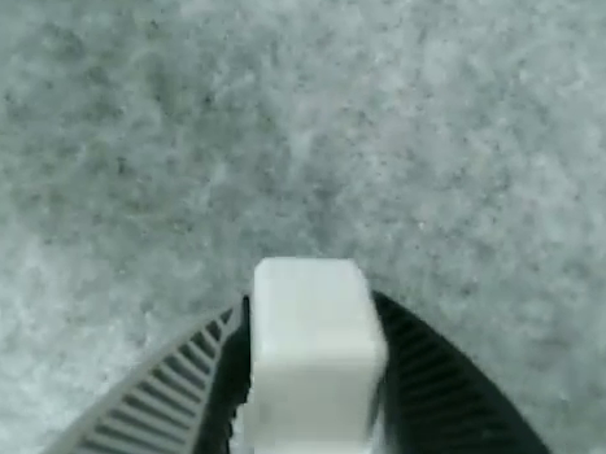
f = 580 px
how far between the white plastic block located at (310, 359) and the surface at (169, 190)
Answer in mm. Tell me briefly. roughly 59mm
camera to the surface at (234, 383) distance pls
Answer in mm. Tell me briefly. 110mm, roughly.
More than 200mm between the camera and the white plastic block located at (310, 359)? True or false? false
